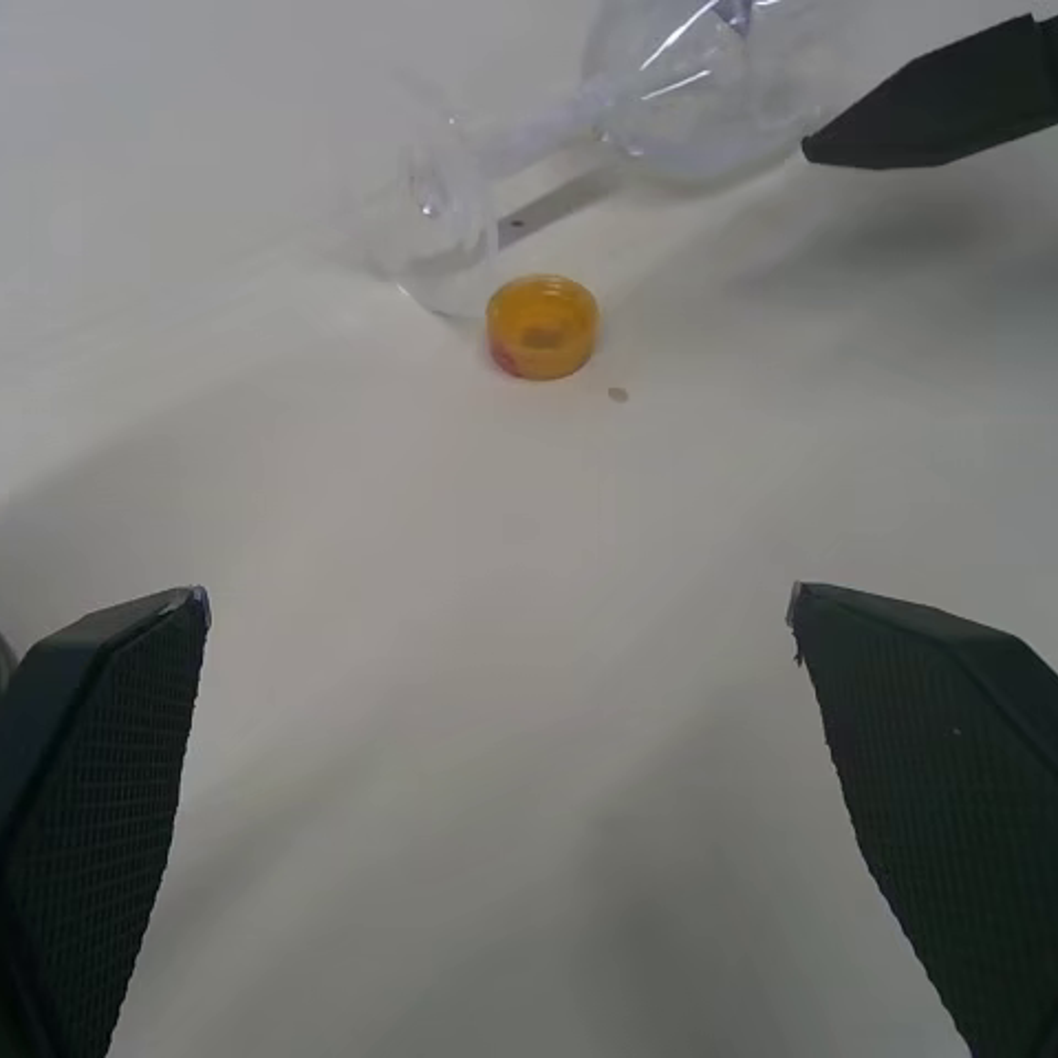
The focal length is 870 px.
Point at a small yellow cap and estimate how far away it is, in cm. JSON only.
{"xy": [543, 318], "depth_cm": 23.2}
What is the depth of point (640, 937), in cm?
12.1
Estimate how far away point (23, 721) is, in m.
0.067
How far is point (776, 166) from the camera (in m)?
0.280
